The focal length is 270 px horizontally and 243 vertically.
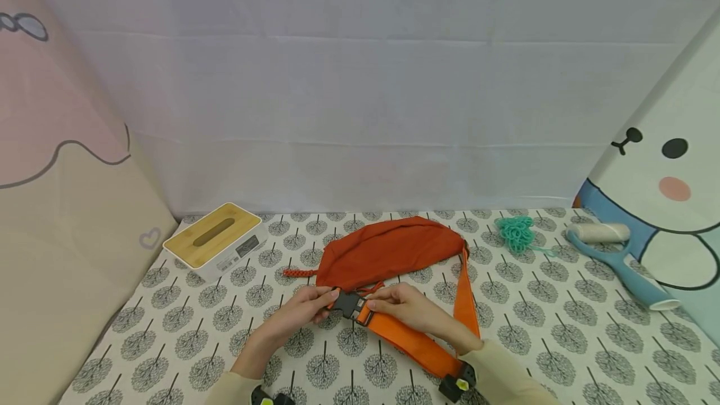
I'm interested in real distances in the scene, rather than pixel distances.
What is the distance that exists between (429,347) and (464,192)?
0.377m

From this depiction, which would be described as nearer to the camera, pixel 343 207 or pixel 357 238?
pixel 357 238

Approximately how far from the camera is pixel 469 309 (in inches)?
17.79

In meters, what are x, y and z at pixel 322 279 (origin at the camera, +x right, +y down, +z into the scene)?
(-0.072, 0.156, 0.489)

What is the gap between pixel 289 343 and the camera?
0.441 metres

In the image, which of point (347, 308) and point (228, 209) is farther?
point (228, 209)

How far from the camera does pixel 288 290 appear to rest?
51.4cm

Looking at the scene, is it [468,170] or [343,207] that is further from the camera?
[343,207]

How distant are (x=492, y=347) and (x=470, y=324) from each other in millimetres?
114

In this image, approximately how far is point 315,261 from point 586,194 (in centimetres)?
65.6

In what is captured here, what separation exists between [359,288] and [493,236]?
0.326m

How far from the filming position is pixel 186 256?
0.498 metres

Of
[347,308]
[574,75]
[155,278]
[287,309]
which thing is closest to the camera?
[287,309]

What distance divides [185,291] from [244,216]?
188 millimetres

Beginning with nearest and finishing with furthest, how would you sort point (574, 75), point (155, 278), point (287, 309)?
point (287, 309) → point (574, 75) → point (155, 278)

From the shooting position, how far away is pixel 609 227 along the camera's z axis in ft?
1.789

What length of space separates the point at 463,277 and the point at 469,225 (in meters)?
0.165

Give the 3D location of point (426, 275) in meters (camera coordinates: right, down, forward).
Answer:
(0.127, 0.160, 0.529)

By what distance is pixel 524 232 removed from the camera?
0.548 m

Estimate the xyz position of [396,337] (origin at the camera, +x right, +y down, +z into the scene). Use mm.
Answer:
(50, 216, 388)

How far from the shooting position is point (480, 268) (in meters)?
0.535

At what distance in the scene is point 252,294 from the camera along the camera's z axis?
506 mm

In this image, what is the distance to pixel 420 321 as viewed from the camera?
36.3cm
